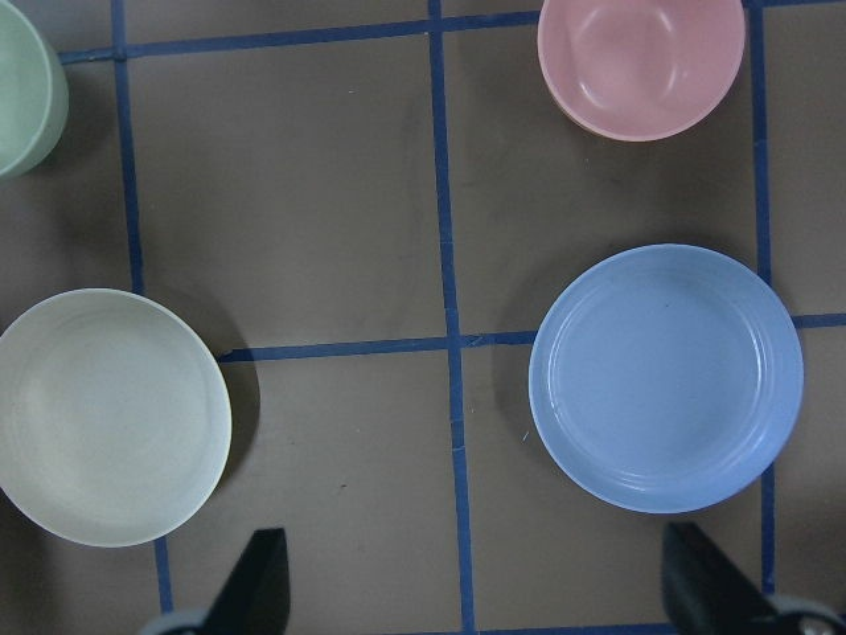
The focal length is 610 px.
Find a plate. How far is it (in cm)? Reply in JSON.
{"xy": [665, 367], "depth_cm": 47.3}
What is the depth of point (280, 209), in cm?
48.1
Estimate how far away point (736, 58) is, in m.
0.405
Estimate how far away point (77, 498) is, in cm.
49.4
